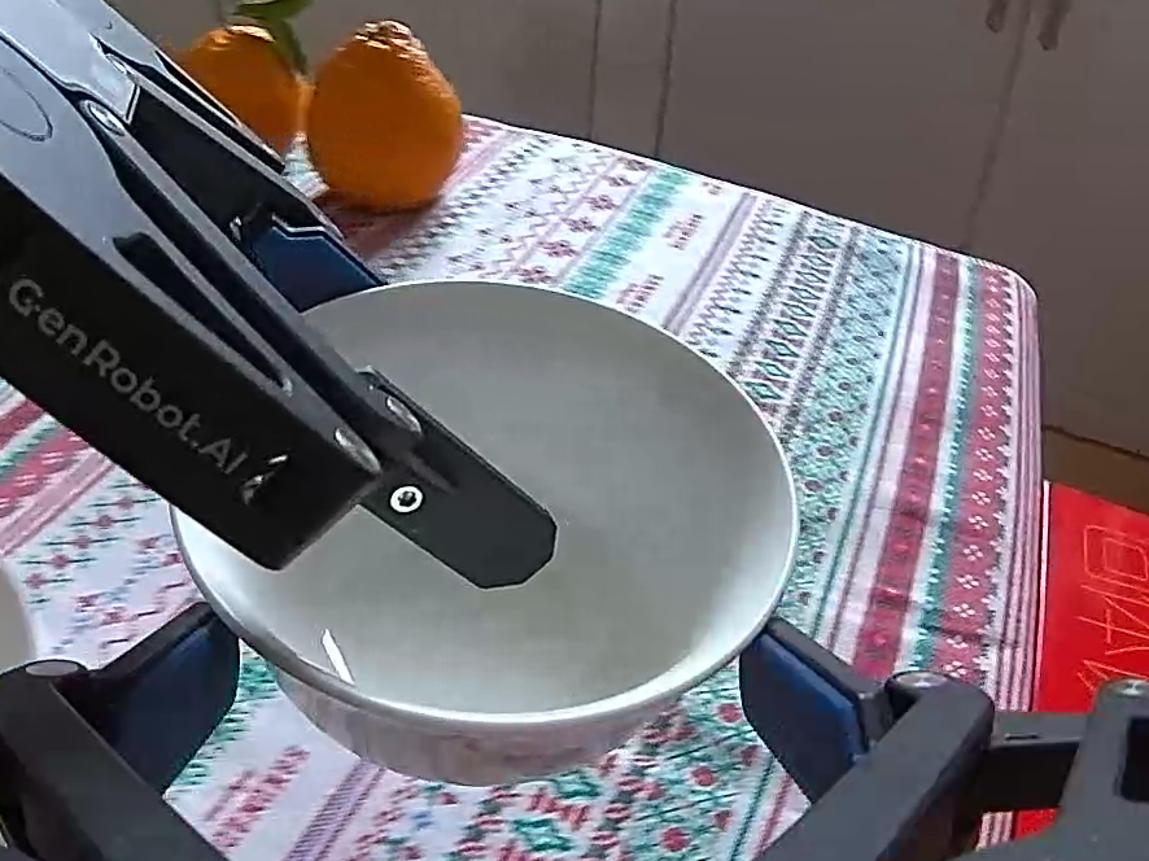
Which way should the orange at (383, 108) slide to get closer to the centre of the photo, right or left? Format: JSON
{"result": "right"}
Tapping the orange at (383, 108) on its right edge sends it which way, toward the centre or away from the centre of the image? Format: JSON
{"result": "away from the centre"}
